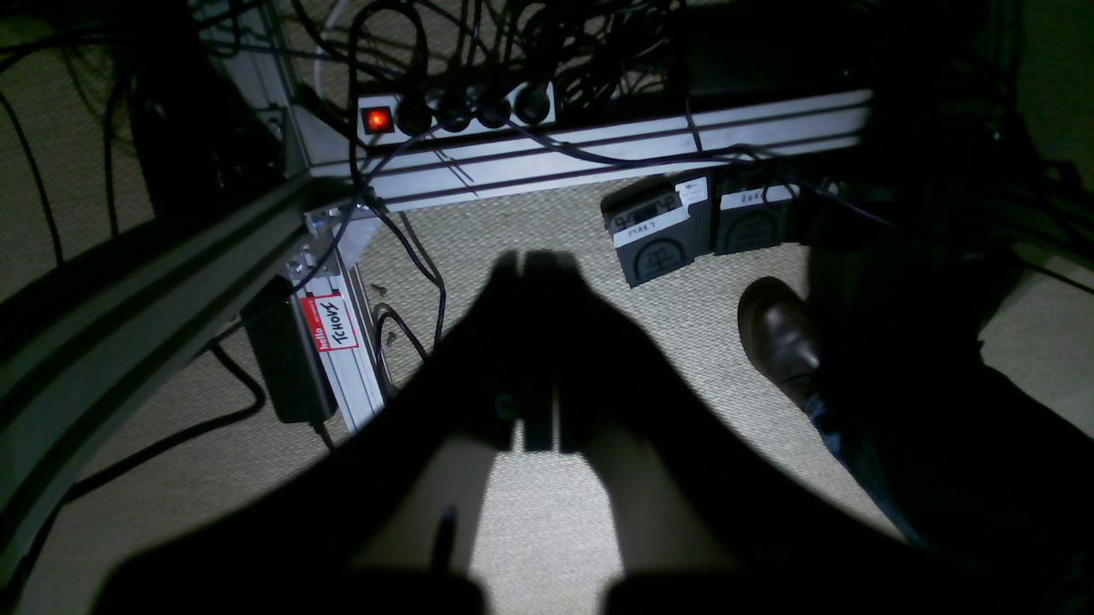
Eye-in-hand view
Q1. How long is the brown shoe in reality?
A1. Approximately 21.2 centimeters.

Q2. Looking at this photo, what's the depth of the brown shoe?
A2. Approximately 70.0 centimeters.

